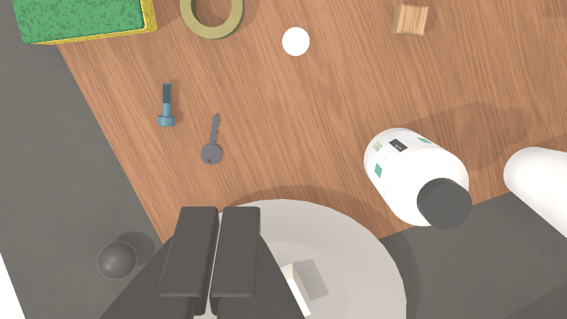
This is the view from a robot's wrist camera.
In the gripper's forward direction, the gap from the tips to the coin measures 25.7 cm.
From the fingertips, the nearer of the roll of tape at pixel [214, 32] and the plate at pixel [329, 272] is the roll of tape.
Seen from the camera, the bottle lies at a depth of 26.4 cm.
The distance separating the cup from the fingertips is 28.9 cm.
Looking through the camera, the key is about 36.0 cm away.
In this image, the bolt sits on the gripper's left.
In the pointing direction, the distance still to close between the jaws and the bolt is 23.0 cm.
